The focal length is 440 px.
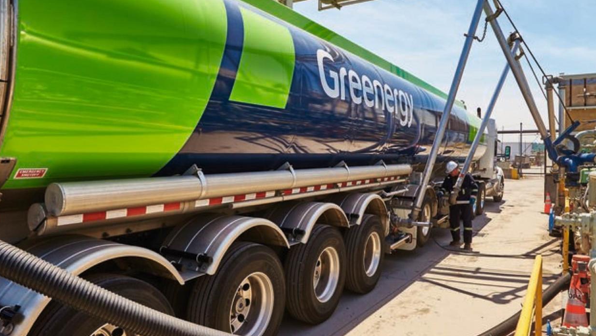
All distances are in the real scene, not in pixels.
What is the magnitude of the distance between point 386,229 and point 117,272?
4.14 metres

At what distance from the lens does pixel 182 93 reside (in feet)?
9.31

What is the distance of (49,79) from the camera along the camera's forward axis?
2108 mm

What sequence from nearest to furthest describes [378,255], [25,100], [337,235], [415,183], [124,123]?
[25,100], [124,123], [337,235], [378,255], [415,183]

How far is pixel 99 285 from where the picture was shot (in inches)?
89.9

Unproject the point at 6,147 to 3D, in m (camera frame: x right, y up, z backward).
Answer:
(-1.38, 0.10, -2.06)

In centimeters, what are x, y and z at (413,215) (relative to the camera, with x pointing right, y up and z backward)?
(178, -73, -667)

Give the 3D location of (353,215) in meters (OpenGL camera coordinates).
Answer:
(0.66, -0.56, -5.15)

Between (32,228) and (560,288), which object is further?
(560,288)

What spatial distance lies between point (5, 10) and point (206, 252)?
6.03ft

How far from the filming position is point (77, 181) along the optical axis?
8.04 feet

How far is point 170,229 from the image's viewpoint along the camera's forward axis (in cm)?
347

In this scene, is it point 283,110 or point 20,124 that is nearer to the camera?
point 20,124

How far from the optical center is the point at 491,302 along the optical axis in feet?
17.2

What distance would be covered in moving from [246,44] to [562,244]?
23.5 ft

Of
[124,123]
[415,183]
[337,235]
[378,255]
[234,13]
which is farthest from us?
[415,183]

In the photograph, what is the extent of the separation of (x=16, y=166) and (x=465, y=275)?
231 inches

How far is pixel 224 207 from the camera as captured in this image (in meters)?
3.56

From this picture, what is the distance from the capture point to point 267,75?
3600mm

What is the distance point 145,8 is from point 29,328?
1797 mm

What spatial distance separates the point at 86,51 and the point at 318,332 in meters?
3.29

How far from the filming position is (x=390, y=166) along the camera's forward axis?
6440 millimetres
